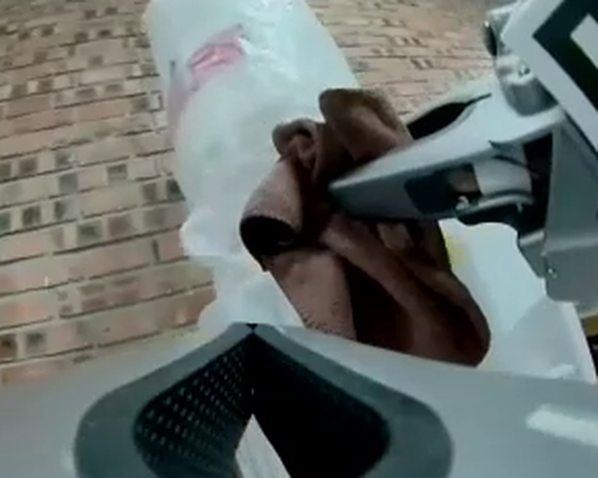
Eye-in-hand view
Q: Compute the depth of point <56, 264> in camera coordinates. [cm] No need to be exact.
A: 47 cm
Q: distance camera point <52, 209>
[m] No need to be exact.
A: 0.49 m
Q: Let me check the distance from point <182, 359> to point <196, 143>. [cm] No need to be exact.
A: 24 cm
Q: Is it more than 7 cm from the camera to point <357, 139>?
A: yes
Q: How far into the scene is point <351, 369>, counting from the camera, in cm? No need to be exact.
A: 8 cm
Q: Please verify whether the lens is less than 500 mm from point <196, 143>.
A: yes
